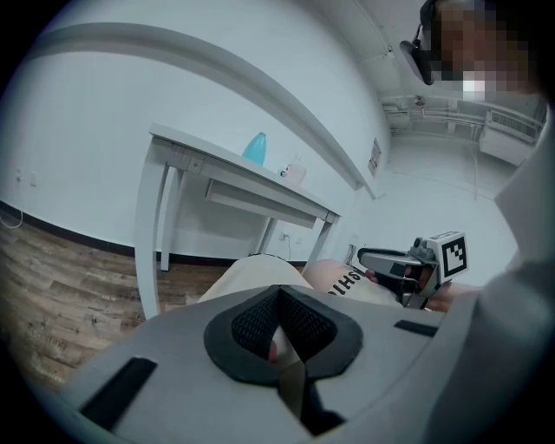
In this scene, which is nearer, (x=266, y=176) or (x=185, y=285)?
(x=266, y=176)

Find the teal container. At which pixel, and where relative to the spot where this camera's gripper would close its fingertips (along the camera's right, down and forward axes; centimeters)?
[256, 148], offset (-8.8, -29.4, 28.5)

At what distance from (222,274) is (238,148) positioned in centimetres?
94.4

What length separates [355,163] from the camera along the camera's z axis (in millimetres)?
1394

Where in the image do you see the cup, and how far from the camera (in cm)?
[297,174], 52.1 cm

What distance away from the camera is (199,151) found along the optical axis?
0.805 feet

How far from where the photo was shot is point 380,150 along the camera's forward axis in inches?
67.83

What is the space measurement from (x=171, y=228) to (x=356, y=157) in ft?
6.301

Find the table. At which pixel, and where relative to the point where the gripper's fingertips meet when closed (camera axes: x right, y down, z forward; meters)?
[217,156], offset (-0.151, -0.201, 0.152)

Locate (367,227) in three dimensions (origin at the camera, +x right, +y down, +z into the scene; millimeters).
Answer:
(1564, 106, 2123)

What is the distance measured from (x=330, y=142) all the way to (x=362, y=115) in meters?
0.771

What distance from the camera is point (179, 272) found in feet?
2.398

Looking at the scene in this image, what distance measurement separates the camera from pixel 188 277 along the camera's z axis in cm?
74.1

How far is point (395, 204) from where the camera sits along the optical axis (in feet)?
6.127

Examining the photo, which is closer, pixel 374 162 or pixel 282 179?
pixel 282 179

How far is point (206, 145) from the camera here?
0.237 meters

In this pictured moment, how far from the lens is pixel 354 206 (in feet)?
6.269

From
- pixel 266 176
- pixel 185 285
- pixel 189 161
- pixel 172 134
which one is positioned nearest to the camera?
pixel 172 134

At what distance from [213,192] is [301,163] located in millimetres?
1010

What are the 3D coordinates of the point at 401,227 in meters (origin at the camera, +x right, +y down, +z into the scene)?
(2.027, 0.098, 1.733)
